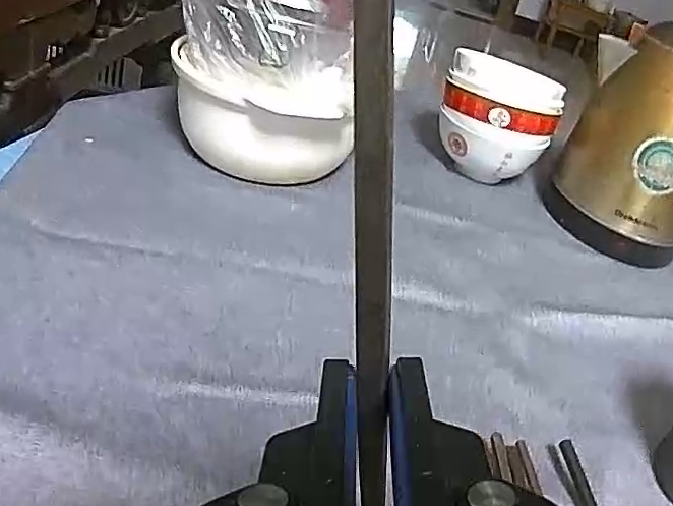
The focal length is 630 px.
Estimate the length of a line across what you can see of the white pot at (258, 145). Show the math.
Real span: about 14.6 cm
Edges: (177, 91), (335, 167)
Apparent span = sqrt((335 - 177)^2 + (167 - 91)^2) = 175 px
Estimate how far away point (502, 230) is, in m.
0.548
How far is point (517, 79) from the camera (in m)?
0.569
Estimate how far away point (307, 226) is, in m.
0.476
